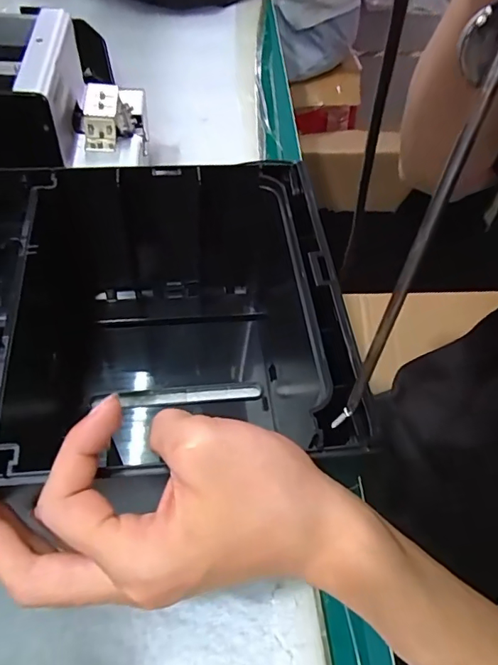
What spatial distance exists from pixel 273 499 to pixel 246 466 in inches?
0.59

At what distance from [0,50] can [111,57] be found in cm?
23.1

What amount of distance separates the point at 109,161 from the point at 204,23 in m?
0.41

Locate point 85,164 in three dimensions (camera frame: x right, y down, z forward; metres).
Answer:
(-0.134, -0.137, 0.397)

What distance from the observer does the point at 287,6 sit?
1.11m

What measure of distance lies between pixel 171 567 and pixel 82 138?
0.36 m

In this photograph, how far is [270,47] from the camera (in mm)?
677

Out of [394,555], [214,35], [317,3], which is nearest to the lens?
[394,555]

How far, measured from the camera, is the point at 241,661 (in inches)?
10.85

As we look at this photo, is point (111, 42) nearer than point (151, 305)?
No

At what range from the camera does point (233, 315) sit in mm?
398

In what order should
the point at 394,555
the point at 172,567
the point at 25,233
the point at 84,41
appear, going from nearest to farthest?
the point at 172,567 < the point at 394,555 < the point at 25,233 < the point at 84,41

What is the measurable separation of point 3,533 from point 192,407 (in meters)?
0.18

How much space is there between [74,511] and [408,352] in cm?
65.3

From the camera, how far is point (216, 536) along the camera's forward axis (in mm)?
172

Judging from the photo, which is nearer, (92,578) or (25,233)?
(92,578)

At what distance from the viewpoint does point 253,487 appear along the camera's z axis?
179 millimetres

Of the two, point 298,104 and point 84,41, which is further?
point 298,104

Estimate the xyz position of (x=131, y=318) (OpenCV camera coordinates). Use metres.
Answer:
(-0.093, -0.011, 0.387)

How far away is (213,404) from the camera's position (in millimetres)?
357

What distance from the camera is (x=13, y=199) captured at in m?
0.30

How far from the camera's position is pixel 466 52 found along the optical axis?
0.440ft

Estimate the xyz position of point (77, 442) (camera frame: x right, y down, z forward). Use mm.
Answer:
(-63, 40, 177)
